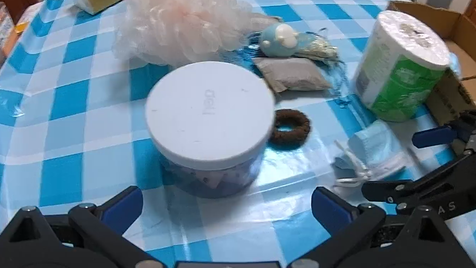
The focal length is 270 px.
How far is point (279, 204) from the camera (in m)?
0.23
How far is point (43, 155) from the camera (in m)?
0.25
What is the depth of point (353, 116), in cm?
28.6
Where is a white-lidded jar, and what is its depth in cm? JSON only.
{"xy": [208, 125], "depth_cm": 18.8}
